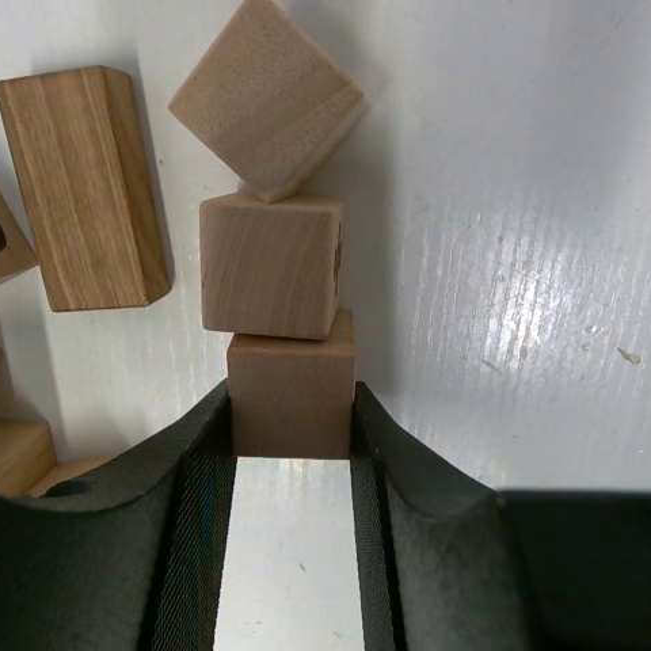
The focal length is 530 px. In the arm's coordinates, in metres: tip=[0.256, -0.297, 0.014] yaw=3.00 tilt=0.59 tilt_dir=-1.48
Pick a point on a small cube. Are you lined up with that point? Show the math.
Small cube: pixel (292, 387)
Going straight down, the gripper lands at: (294, 391)
Gap right in the picture ≈ 0.004 m
Gap up in the picture ≈ 0.010 m
Picture right, in the arm's axes = (cos(yaw), sin(yaw)) = (cos(3.00), sin(3.00)) = (-0.990, 0.141)
Picture up, in the arm's axes = (-sin(yaw), cos(yaw)) = (-0.141, -0.990)
Move = gap right * picture right + gap up * picture up = 0.004 * (-0.990, 0.141) + 0.010 * (-0.141, -0.990) = (-0.005, -0.009) m
New position = tip + move = (0.256, -0.297) + (-0.005, -0.009) = (0.251, -0.306) m
Length of the move = sqrt((-0.005)^2 + (-0.009)^2) = 0.010 m
Lined up (within 0.02 m)? 0.010 < 0.02, so yes
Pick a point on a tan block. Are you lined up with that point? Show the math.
Tan block: pixel (267, 101)
Going straight down, the gripper lands at: (294, 391)
Gap right in the picture ≈ 0.000 m
Gap up in the picture ≈ 0.074 m
Picture right, in the arm's axes = (cos(yaw), sin(yaw)) = (cos(3.00), sin(3.00)) = (-0.990, 0.141)
Picture up, in the arm's axes = (-sin(yaw), cos(yaw)) = (-0.141, -0.990)
Move = gap right * picture right + gap up * picture up = 0.000 * (-0.990, 0.141) + 0.074 * (-0.141, -0.990) = (-0.010, -0.073) m
New position = tip + move = (0.256, -0.297) + (-0.010, -0.073) = (0.246, -0.370) m
Length of the move = sqrt((-0.010)^2 + (-0.073)^2) = 0.074 m
Lined up (within 0.02 m)? 0.074 >= 0.02, so no
